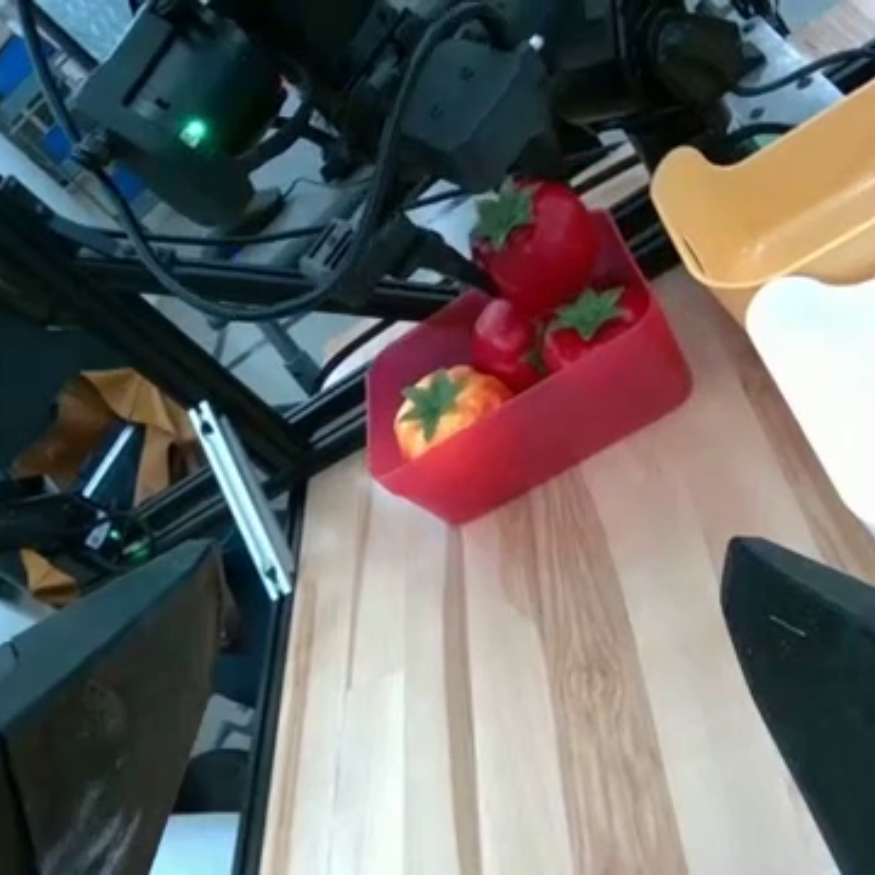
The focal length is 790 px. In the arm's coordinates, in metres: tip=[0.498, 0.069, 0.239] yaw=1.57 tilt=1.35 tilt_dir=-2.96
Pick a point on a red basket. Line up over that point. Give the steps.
Red basket: pixel (625, 385)
Spot straight below the gripper: below the picture
Offset right in the picture ≈ -0.007 m
Offset up in the picture ≈ 0.274 m
Picture right, in the arm's axes = (cos(yaw), sin(yaw)) = (cos(1.57), sin(1.57)) = (0.001, 1.000)
Picture up, in the arm's axes = (-sin(yaw), cos(yaw)) = (-1.000, 0.001)
Move = offset right · picture right + offset up · picture up = -0.007 · (0.001, 1.000) + 0.274 · (-1.000, 0.001) = (-0.274, -0.007) m
Target = tip + move = (0.498, 0.069) + (-0.274, -0.007) = (0.224, 0.062) m
Length of the move = √((-0.274)² + (-0.007)²) = 0.274 m
Lined up to begin with (within 0.02 m)? 0.274 ≥ 0.02, so no
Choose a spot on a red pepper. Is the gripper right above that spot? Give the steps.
Red pepper: pixel (603, 312)
Spot straight below the gripper: below the picture
Offset right in the picture ≈ 0.003 m
Offset up in the picture ≈ 0.299 m
Picture right, in the arm's axes = (cos(yaw), sin(yaw)) = (cos(1.57), sin(1.57)) = (0.001, 1.000)
Picture up, in the arm's axes = (-sin(yaw), cos(yaw)) = (-1.000, 0.001)
Move = offset right · picture right + offset up · picture up = 0.003 · (0.001, 1.000) + 0.299 · (-1.000, 0.001) = (-0.299, 0.003) m
Target = tip + move = (0.498, 0.069) + (-0.299, 0.003) = (0.199, 0.072) m
Length of the move = √((-0.299)² + 0.003²) = 0.299 m
Lined up (within 0.02 m)? 0.299 ≥ 0.02, so no
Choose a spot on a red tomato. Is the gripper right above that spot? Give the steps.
Red tomato: pixel (533, 234)
Spot straight below the gripper: below the picture
Offset right in the picture ≈ -0.007 m
Offset up in the picture ≈ 0.335 m
Picture right, in the arm's axes = (cos(yaw), sin(yaw)) = (cos(1.57), sin(1.57)) = (0.001, 1.000)
Picture up, in the arm's axes = (-sin(yaw), cos(yaw)) = (-1.000, 0.001)
Move = offset right · picture right + offset up · picture up = -0.007 · (0.001, 1.000) + 0.335 · (-1.000, 0.001) = (-0.335, -0.007) m
Target = tip + move = (0.498, 0.069) + (-0.335, -0.007) = (0.163, 0.062) m
Length of the move = √((-0.335)² + (-0.007)²) = 0.335 m
Lined up (within 0.02 m)? 0.335 ≥ 0.02, so no
